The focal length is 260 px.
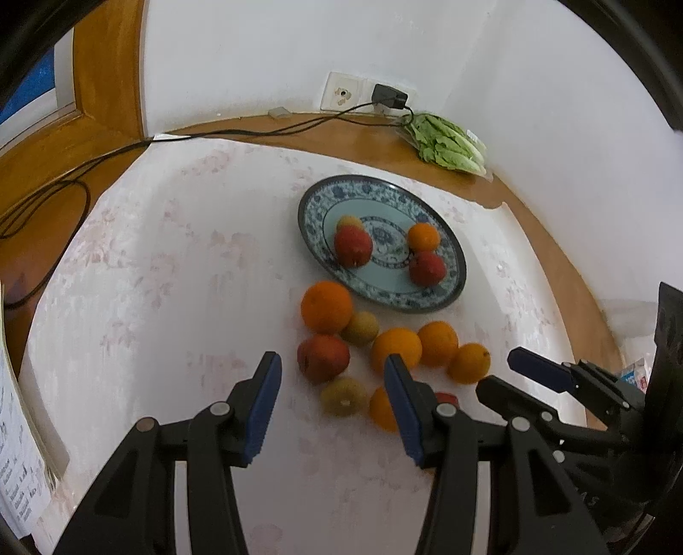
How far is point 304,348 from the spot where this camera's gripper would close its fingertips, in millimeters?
25

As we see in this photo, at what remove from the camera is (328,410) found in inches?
5.65

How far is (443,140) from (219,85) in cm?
41.3

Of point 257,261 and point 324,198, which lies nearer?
point 257,261

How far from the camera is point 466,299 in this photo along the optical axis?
244mm

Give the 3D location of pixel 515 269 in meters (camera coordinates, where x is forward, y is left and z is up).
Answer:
(0.306, -0.263, 0.031)

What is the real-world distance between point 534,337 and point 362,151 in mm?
366

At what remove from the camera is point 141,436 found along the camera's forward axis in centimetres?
5.6

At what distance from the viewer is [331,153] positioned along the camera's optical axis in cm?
34.5

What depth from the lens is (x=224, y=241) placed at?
8.01 inches

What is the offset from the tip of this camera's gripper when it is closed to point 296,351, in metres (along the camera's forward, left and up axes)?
(0.041, 0.023, -0.005)

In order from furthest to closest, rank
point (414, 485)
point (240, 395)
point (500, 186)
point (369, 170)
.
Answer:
point (500, 186) → point (369, 170) → point (414, 485) → point (240, 395)

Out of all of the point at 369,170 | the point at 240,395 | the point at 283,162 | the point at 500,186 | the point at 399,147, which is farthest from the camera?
the point at 500,186

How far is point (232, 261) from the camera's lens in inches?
7.67

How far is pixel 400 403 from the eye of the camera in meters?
0.088

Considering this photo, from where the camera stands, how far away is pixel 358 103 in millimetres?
453

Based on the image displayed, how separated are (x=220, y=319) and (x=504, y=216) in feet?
1.508

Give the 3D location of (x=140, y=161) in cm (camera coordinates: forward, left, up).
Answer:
(23.8, 24.3, 16.7)

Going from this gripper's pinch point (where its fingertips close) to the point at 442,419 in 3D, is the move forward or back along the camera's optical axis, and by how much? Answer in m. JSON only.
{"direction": "back", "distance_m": 0.061}

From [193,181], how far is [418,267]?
0.795ft

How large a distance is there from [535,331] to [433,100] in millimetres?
647

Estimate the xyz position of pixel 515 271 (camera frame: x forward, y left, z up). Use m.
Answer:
(0.304, -0.263, 0.029)

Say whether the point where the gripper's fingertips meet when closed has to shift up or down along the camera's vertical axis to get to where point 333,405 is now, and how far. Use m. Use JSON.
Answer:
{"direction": "down", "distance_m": 0.030}

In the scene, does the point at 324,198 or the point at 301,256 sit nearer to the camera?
the point at 301,256

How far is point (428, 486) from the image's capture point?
0.453 feet

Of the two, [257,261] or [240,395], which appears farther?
[257,261]

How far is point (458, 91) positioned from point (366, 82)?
1.088ft
